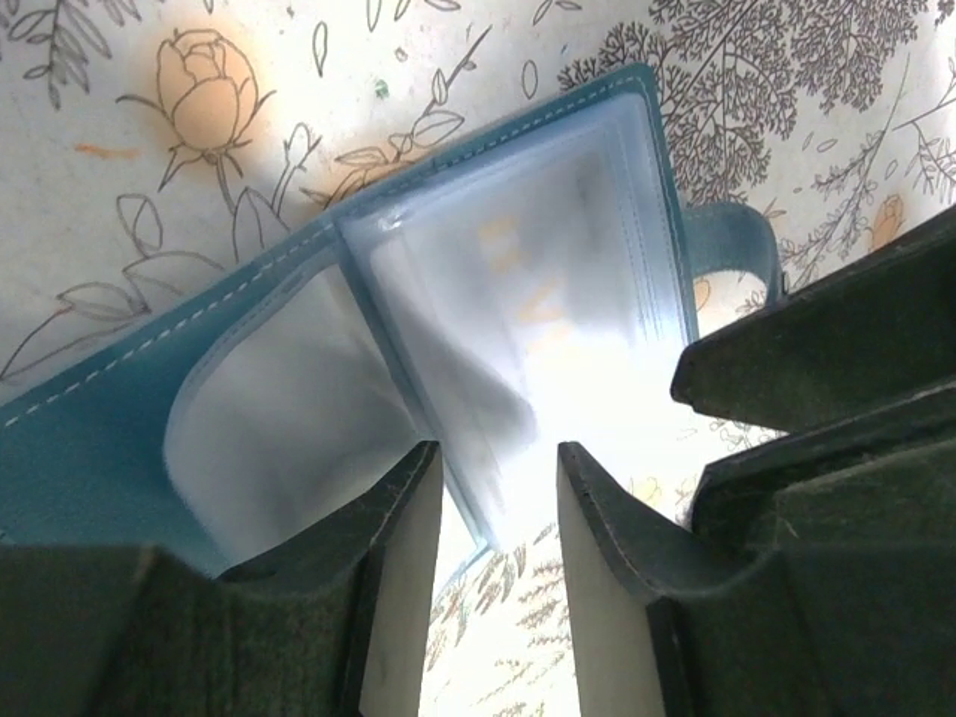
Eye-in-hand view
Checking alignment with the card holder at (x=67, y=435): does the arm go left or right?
Left.
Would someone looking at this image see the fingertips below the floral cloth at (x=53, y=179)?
Yes.
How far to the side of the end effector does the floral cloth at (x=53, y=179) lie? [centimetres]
7.2 cm to the left.
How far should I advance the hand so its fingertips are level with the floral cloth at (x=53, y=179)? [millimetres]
7 mm.
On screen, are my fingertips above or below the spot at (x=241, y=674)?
Above.
